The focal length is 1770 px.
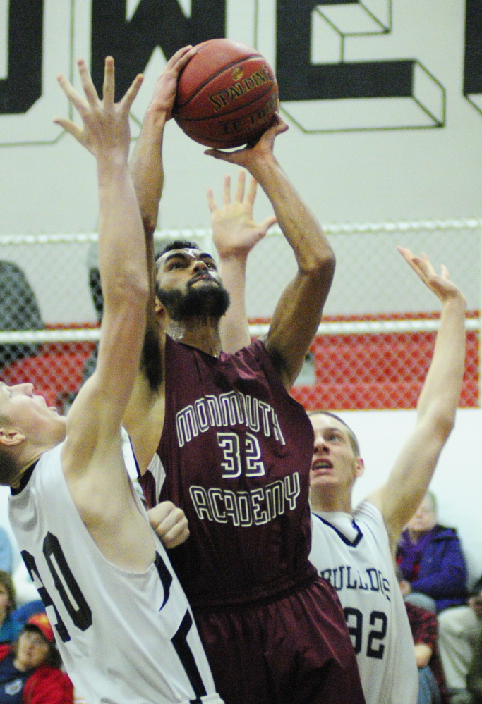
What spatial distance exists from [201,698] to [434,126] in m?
14.4

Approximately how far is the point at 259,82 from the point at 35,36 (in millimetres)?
14994

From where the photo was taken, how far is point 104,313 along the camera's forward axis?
15.2ft

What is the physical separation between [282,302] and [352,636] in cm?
128

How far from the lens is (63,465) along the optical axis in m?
4.73

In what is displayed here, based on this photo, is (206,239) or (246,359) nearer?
(246,359)

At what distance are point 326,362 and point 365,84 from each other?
490cm

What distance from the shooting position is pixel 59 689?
905 centimetres

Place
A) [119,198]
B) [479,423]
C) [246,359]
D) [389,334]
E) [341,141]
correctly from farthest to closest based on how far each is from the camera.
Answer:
1. [341,141]
2. [389,334]
3. [479,423]
4. [246,359]
5. [119,198]

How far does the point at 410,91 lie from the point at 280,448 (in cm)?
1373

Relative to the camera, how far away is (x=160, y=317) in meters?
5.93

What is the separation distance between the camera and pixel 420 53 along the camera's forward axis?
61.6 ft

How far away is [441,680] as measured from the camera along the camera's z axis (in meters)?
9.21

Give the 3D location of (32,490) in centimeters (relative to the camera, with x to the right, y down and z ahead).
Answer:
(-58, 38, 491)

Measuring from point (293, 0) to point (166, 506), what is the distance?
15.1 meters

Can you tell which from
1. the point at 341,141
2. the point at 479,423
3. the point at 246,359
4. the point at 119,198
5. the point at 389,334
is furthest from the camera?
the point at 341,141

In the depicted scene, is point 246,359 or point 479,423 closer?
point 246,359

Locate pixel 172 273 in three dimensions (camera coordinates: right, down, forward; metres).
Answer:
(-0.23, -0.26, 5.89)

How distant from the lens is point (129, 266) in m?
4.56

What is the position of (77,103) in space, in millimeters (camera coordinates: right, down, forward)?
(-428, -655, 4645)

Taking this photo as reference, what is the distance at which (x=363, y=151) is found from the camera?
730 inches

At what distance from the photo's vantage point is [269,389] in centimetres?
556
